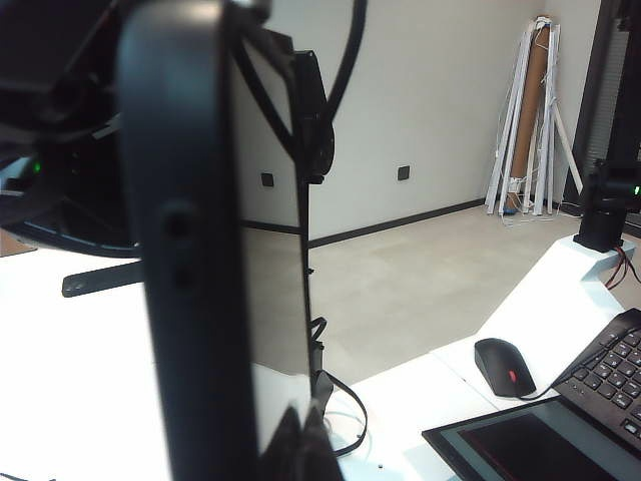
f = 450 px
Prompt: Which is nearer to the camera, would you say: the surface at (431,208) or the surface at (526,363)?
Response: Closer: the surface at (526,363)

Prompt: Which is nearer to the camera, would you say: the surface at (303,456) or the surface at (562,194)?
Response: Closer: the surface at (303,456)

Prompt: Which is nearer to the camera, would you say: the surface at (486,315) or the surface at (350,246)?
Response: Closer: the surface at (486,315)

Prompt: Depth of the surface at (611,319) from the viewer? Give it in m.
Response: Estimated at 0.66 m.

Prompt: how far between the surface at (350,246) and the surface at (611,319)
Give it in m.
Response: Looks like 2.43 m.

